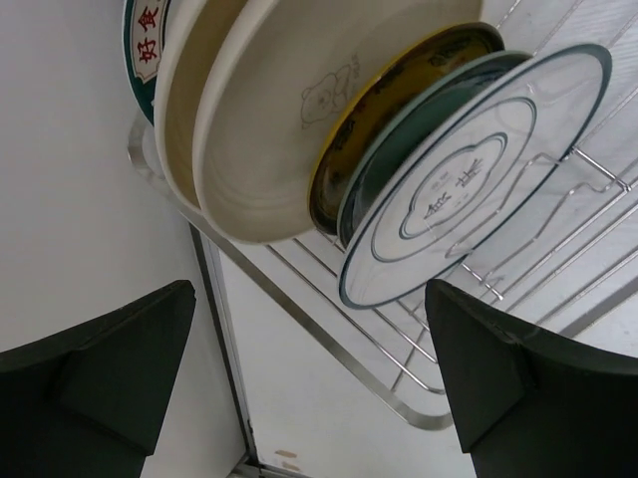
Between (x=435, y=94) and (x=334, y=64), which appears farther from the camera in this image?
(x=334, y=64)

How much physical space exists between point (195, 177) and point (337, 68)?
105mm

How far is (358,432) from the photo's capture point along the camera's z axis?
42.3cm

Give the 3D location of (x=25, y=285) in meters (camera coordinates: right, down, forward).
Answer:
(-0.256, 0.035, 0.333)

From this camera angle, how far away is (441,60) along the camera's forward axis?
0.632 feet

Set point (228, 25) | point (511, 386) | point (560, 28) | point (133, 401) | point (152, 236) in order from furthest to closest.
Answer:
point (152, 236) > point (560, 28) > point (228, 25) > point (133, 401) > point (511, 386)

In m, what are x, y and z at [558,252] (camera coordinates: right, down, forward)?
(0.179, 0.006, 0.293)

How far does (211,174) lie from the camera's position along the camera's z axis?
19.0 centimetres

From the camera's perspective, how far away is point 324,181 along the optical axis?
0.222 meters

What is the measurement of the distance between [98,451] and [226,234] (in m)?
0.141

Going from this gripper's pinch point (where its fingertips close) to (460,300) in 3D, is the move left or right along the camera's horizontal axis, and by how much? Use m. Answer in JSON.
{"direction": "right", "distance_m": 0.047}

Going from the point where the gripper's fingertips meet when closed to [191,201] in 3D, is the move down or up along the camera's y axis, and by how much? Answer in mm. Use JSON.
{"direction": "up", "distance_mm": 39}

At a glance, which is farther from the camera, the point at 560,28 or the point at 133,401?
the point at 560,28

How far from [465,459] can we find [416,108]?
352mm

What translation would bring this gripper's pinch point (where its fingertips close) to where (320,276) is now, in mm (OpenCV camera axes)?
(4, 15, 235)

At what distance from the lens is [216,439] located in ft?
1.768

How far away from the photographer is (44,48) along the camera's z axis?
1.181ft

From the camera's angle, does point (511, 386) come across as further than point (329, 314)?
No

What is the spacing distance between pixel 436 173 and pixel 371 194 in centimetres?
3.4

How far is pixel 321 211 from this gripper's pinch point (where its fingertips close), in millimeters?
96

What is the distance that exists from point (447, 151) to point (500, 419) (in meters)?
0.125

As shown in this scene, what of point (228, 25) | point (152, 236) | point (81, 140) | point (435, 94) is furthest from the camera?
point (152, 236)

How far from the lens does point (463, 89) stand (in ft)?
0.581

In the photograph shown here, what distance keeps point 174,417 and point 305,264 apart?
0.268 meters

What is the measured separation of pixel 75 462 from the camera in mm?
81

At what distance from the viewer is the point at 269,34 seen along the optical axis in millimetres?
167

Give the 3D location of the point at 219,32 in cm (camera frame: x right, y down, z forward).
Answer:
(-3.9, -8.0, 14.6)
